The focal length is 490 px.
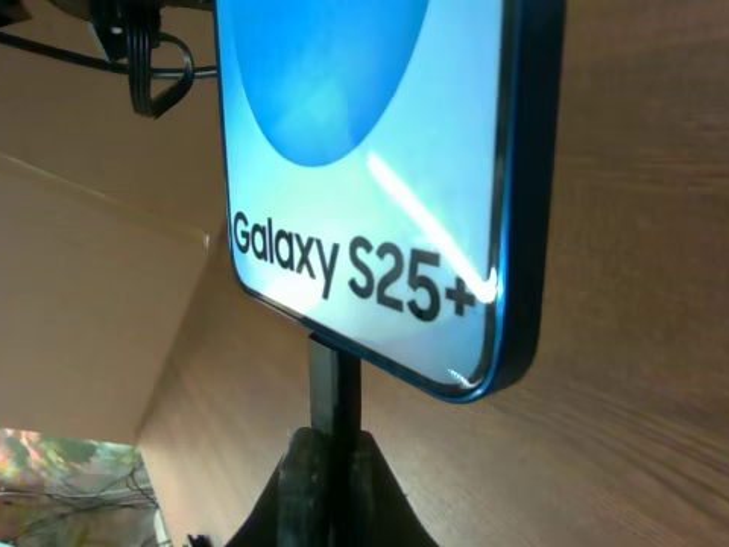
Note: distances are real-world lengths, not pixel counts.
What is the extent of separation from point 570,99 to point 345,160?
38.1 centimetres

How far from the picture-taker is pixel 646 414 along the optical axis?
281 mm

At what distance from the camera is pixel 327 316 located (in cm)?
8.0

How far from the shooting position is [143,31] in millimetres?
184

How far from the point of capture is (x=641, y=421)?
0.282 metres

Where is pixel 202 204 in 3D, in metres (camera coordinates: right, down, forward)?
(-0.282, -0.120, 0.846)

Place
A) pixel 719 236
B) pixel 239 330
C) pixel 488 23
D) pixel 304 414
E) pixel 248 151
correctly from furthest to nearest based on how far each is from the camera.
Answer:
pixel 239 330 → pixel 304 414 → pixel 719 236 → pixel 248 151 → pixel 488 23

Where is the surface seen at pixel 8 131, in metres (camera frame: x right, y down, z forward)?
(-0.514, -0.205, 0.682)

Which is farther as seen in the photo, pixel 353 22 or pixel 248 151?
pixel 248 151

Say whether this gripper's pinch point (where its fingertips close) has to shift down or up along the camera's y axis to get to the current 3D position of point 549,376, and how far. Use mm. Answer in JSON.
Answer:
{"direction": "down", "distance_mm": 33}

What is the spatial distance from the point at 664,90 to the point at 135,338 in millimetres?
821

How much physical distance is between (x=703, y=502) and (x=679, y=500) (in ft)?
0.035

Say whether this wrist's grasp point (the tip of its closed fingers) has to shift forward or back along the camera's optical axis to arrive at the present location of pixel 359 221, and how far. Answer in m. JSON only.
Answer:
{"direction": "back", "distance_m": 0.024}

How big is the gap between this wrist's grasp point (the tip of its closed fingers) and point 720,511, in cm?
24.4

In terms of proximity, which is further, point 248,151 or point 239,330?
point 239,330

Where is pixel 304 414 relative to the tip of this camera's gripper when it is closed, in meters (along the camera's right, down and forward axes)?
(-0.059, 0.114, 0.423)

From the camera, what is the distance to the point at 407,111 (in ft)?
0.200

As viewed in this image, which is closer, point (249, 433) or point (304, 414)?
point (304, 414)

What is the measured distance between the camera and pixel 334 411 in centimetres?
8.7

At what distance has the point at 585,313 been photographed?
32.7 cm

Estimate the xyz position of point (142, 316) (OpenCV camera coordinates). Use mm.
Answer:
(-387, 75, 840)

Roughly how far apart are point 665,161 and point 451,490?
0.866 feet

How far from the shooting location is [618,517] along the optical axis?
0.901 ft

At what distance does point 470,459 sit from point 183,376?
1.897 ft

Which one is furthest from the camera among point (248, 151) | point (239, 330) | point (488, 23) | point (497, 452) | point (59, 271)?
point (59, 271)

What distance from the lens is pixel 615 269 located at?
32.1 centimetres

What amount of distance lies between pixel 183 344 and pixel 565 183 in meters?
0.689
